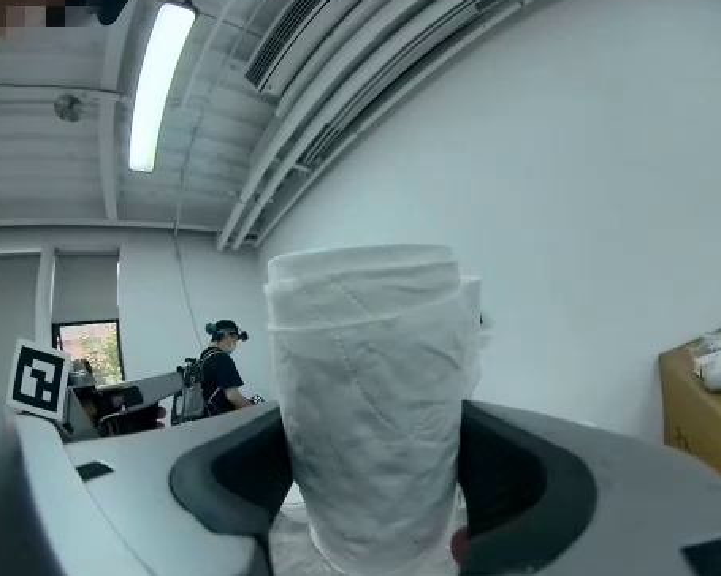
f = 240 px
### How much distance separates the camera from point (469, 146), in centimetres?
113.4 cm

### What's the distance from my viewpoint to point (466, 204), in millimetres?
1186 mm

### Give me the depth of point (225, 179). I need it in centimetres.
224.1 cm

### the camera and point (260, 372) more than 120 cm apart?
yes

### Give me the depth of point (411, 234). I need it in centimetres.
145.0 cm

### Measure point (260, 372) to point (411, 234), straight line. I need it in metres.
2.356 m

